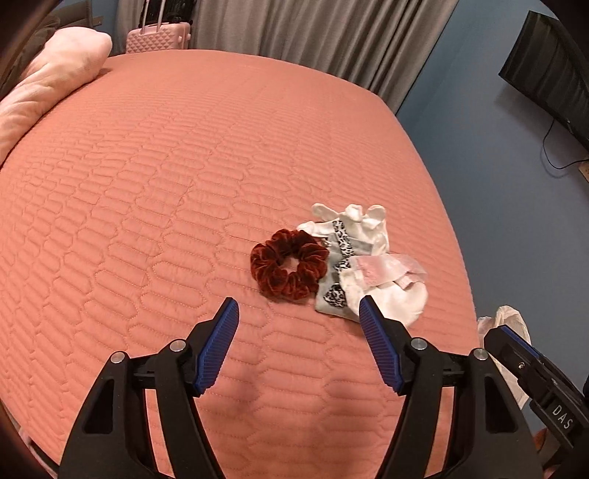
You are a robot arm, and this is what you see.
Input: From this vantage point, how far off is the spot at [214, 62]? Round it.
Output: 63cm
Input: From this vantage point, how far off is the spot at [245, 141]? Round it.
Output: 36cm
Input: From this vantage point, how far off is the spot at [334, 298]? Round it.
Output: 22cm
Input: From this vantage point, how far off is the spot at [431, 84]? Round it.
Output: 110cm
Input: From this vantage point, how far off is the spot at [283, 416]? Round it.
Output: 16cm
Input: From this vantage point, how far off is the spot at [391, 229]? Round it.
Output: 33cm
